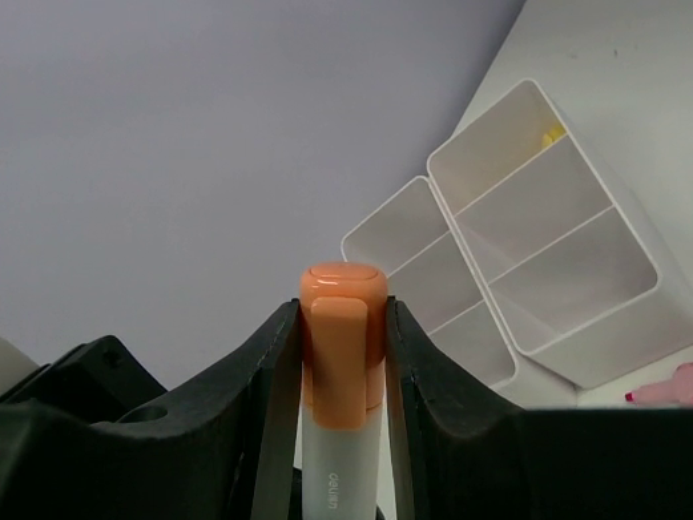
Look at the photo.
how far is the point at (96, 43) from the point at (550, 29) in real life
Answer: Just about 18.5 in.
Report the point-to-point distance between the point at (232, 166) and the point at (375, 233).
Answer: Estimated: 8.2 in.
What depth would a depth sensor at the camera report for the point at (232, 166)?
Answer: 21.6 in, roughly.
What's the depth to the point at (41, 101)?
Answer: Looks like 18.4 in.
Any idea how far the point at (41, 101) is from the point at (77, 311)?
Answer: Estimated: 7.8 in.
